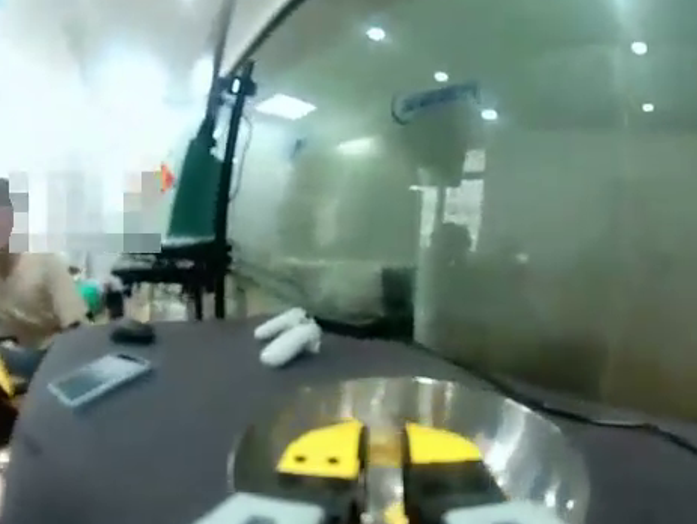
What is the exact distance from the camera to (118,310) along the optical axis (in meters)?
1.396

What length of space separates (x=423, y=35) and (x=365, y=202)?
459mm

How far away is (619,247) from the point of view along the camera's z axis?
12.74 inches

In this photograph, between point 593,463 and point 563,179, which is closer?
point 593,463

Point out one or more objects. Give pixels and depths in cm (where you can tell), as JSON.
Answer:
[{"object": "glass partition", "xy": [611, 216]}, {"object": "bowl", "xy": [536, 456], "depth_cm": 14.5}, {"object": "seated person", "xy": [24, 291]}]

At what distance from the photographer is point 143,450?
21.3cm

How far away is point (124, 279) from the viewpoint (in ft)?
4.657

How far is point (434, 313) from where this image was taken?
62.6cm

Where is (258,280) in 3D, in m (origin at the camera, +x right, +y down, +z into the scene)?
(-0.395, 0.078, 1.346)

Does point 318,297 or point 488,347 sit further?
point 318,297

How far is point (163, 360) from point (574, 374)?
25.28 inches

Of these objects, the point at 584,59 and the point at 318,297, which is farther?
the point at 318,297

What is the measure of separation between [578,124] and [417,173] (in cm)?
35.1

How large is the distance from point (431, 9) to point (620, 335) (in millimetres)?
805

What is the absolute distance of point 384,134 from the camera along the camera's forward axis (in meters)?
0.729

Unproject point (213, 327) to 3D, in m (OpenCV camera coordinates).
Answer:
(-0.299, 0.138, 0.640)

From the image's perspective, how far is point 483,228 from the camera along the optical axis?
523 mm

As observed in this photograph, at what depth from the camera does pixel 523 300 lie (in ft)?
1.509
